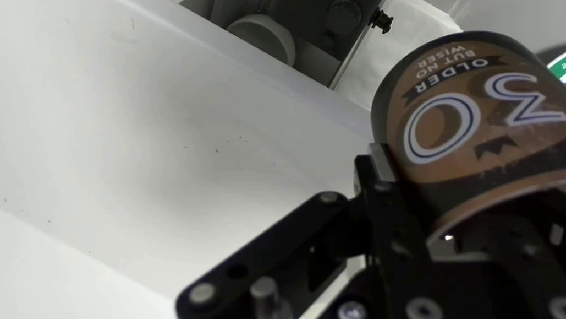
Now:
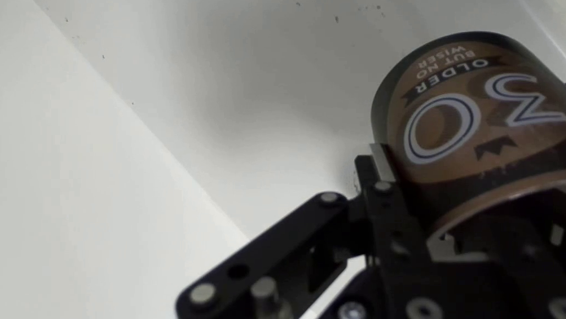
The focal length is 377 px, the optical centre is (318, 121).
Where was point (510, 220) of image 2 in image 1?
on the gripper
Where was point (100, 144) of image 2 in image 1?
[68, 303]
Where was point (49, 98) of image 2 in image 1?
[8, 278]
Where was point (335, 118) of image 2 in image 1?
[252, 218]
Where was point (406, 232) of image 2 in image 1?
on the gripper
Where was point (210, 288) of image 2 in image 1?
on the gripper
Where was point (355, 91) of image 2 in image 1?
[256, 195]
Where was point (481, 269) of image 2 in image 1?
on the gripper
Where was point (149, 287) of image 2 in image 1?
out of view
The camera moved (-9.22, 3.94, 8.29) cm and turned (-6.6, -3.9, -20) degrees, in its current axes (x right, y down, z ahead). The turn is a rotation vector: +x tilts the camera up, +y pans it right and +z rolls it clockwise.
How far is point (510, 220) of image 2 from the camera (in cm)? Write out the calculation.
In image 1: it moves with the camera, so can't triangulate
Estimated depth: about 9.7 cm
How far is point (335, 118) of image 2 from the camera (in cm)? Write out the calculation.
In image 1: (252, 218)
Lens distortion: small
With the camera's turn undone = (252, 218) rotated by (6.6, 3.9, 20) degrees = (258, 150)
Parallax in x = 258 - 335 = -77 px
Pixels from centre = 258 - 318 = -60 px
Depth = (focal length * move right - pixels from centre * move ahead) / parallax = (377 * (-9.22) - (-60) * 8.29) / (-77) = (-3475.94 - (-497.4)) / (-77) = -2978.54 / (-77) = 38.7 cm
